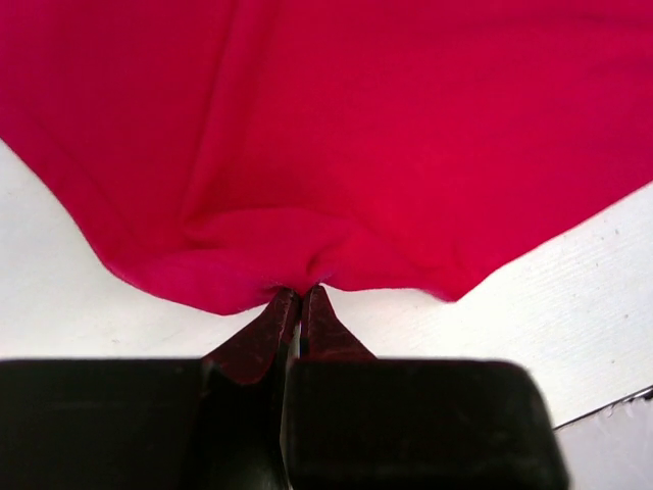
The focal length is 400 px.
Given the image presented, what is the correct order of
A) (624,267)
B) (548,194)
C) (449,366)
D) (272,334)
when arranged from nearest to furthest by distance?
(449,366) < (272,334) < (548,194) < (624,267)

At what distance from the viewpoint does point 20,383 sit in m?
0.03

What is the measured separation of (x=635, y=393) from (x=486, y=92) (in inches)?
10.18

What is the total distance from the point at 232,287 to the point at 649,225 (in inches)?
10.68

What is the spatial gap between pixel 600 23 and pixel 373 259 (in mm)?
177

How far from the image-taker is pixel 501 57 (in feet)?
0.71

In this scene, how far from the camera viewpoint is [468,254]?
25.4cm

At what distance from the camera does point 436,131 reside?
23.0 cm

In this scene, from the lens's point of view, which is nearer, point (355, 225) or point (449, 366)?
point (449, 366)

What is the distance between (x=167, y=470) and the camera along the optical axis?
0.03 meters

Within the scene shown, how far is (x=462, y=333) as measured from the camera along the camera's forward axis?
0.28 metres

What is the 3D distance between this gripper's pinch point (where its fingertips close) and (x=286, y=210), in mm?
104

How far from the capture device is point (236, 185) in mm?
238

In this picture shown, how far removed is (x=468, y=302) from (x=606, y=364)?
0.12 m

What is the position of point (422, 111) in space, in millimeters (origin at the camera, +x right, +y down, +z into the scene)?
(59, -78, 226)

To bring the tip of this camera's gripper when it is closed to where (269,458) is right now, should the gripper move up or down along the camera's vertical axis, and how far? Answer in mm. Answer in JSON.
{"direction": "down", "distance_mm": 20}

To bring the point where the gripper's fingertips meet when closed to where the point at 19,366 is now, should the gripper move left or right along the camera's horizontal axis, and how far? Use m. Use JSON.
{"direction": "left", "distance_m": 0.021}

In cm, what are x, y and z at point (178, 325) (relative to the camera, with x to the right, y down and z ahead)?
(-9.5, 5.1, 26.9)

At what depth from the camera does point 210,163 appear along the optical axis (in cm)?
23.2

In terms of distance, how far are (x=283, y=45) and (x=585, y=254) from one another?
229 mm

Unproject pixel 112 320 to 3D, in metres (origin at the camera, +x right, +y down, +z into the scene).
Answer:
(-0.138, 0.048, 0.266)

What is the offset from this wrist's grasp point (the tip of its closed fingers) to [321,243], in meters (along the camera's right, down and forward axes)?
(0.007, -0.020, 0.100)

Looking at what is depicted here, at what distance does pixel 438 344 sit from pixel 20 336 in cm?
28.6

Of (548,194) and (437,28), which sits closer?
(437,28)

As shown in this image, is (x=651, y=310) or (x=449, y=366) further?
(x=651, y=310)

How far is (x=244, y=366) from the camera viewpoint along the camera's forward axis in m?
0.07

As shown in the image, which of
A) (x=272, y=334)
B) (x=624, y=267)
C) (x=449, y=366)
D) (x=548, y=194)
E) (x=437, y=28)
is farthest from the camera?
(x=624, y=267)
